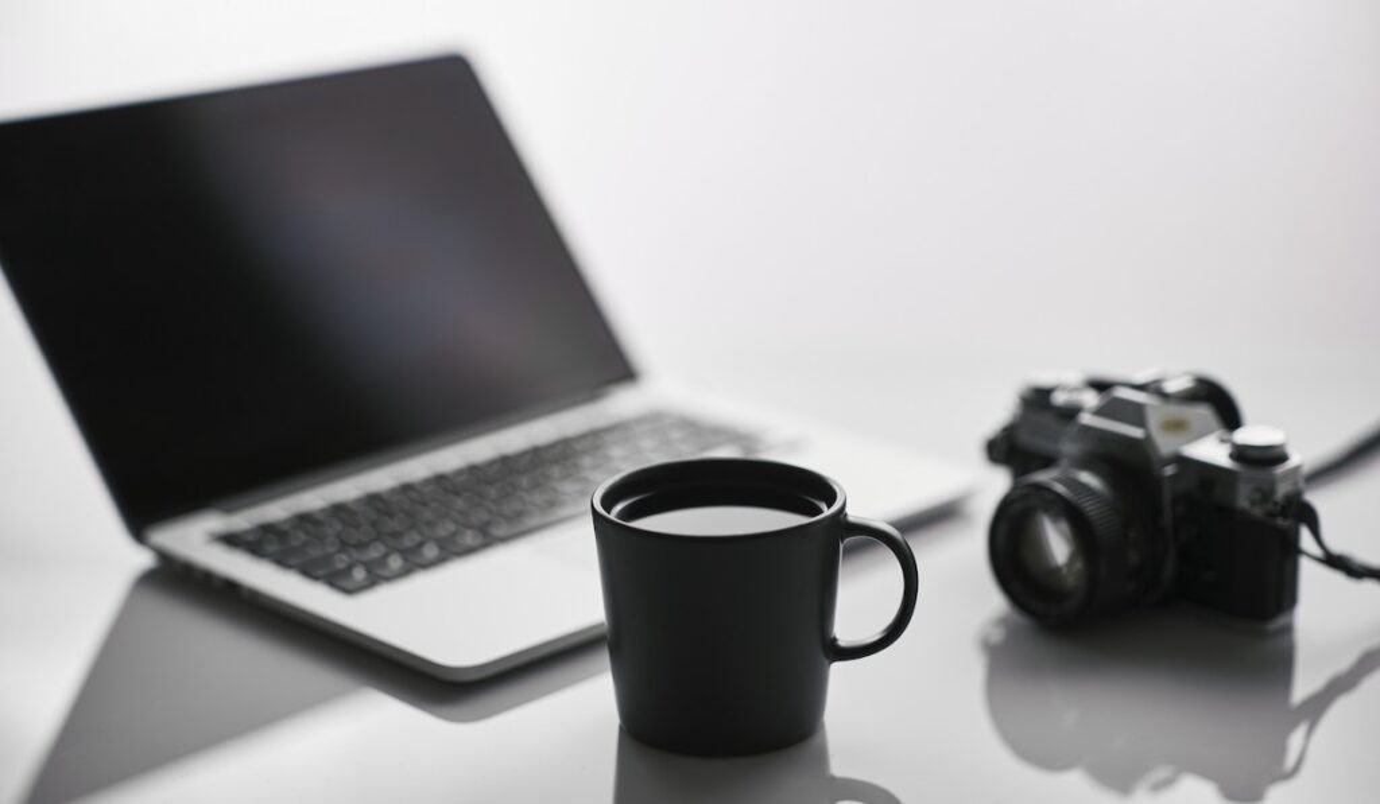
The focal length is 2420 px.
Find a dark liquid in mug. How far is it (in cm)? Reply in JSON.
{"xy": [720, 520], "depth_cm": 84.2}
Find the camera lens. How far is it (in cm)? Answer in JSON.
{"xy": [1069, 547], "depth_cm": 93.0}
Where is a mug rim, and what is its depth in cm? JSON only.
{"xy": [710, 461], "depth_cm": 85.6}
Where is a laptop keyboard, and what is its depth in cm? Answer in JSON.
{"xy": [473, 503], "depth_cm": 102.9}
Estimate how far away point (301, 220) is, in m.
1.11
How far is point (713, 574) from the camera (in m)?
0.80
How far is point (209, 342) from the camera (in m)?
1.07
